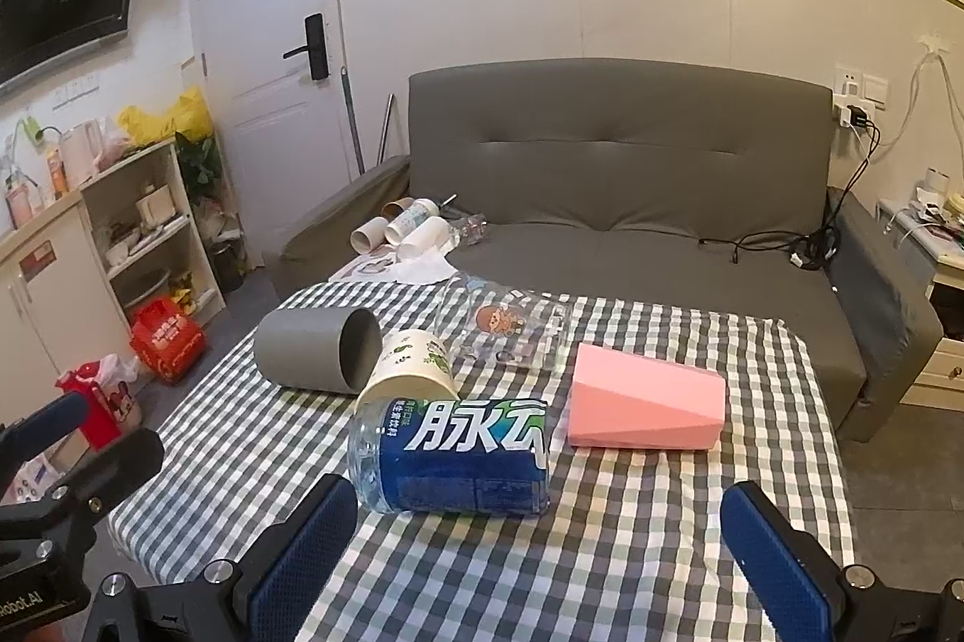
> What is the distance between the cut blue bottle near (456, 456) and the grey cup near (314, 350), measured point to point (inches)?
Looks like 6.7 in.
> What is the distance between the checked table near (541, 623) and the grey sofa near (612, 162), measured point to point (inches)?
Looks like 41.4 in.
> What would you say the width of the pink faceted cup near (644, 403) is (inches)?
The pink faceted cup near (644, 403): about 2.3 in.
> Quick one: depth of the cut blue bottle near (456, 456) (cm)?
About 21.8 cm from the camera.
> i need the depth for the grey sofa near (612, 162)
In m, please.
1.024 m, roughly.
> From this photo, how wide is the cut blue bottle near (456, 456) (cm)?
Probably around 6.3 cm.
